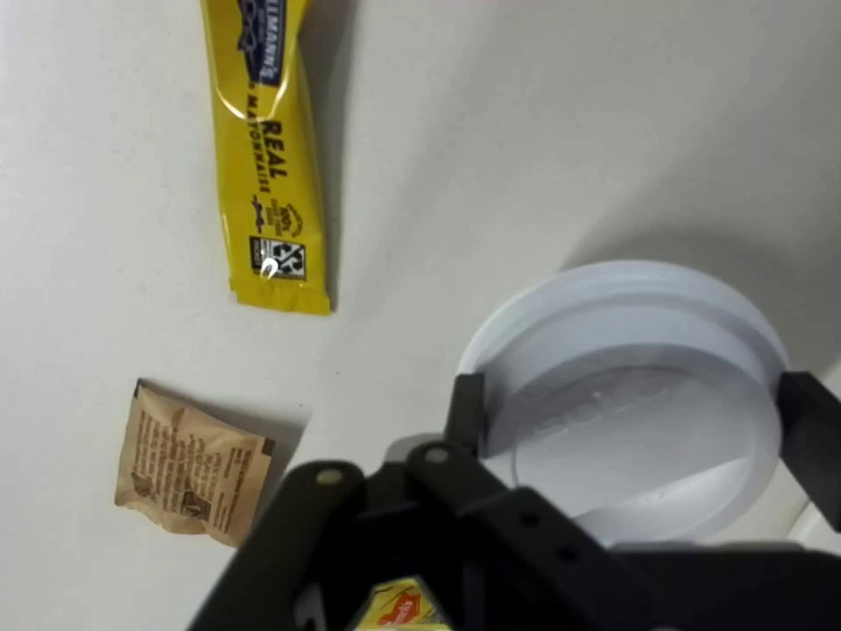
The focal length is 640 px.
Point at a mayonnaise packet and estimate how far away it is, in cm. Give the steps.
Position in the image: (271, 166)
Opposite edges: (215, 161), (316, 154)
Apparent size = sqrt((316 - 215)^2 + (161 - 154)^2) = 101 px
Actual size: about 2.5 cm
Depth = focal length * actual size / apparent size = 640 * 2.5 / 101 = 15.8 cm
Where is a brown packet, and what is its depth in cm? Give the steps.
Position in the image: (197, 465)
Opposite edges: (123, 444), (262, 492)
Apparent size = sqrt((262 - 123)^2 + (492 - 444)^2) = 147 px
Actual size: about 4.8 cm
Depth = focal length * actual size / apparent size = 640 * 4.8 / 147 = 20.9 cm
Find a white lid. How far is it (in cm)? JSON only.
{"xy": [652, 438], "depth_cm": 15.8}
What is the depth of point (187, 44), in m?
0.152
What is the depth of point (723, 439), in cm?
15.9
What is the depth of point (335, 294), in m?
0.189
